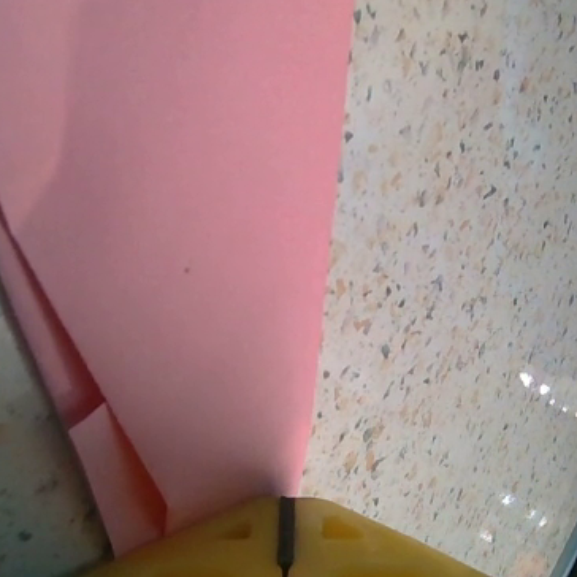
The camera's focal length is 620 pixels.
**Question:** How far left/right, up/down and in/out from the fingertips is the paper near (135, 84)?
A: 1.5 centimetres to the left; 6.5 centimetres up; 0.6 centimetres back
B: 1.5 centimetres to the left; 6.5 centimetres down; 0.6 centimetres back
**Answer:** A: 1.5 centimetres to the left; 6.5 centimetres up; 0.6 centimetres back

